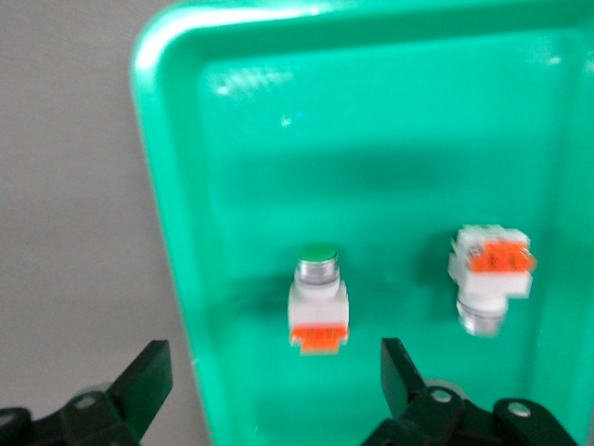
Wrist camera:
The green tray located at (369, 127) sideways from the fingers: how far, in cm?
Right: 5.1 centimetres
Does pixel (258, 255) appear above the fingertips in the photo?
Yes
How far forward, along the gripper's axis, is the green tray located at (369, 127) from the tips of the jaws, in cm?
5.7 centimetres
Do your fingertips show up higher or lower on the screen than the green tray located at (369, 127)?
Lower
